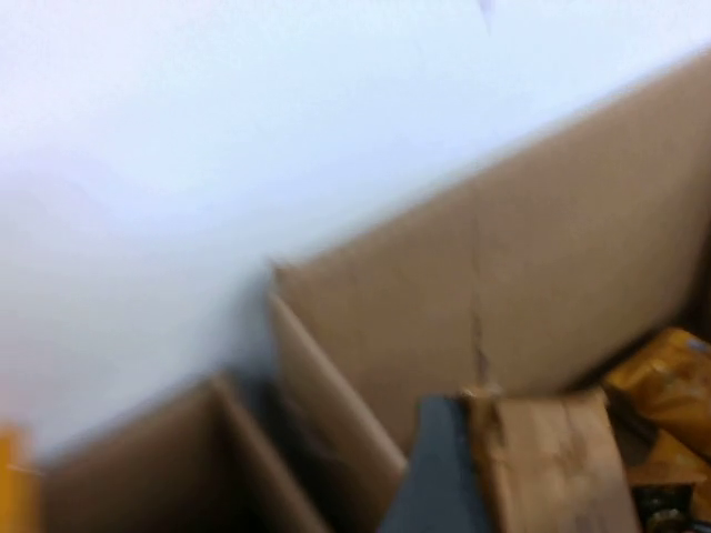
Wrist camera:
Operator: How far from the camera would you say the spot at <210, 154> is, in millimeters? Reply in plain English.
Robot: The camera is separated from the spot at <210, 154> by 217 mm.
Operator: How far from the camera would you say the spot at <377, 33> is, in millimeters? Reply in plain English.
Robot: The camera is separated from the spot at <377, 33> by 226 mm.
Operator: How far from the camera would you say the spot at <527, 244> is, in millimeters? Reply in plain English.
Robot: The camera is separated from the spot at <527, 244> by 292 mm.
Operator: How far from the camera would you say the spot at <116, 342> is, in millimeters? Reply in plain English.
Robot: The camera is separated from the spot at <116, 342> by 239 mm.
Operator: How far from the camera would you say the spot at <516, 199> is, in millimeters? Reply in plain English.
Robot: The camera is separated from the spot at <516, 199> by 272 mm.
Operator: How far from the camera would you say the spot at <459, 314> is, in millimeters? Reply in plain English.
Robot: The camera is separated from the spot at <459, 314> by 294 mm.
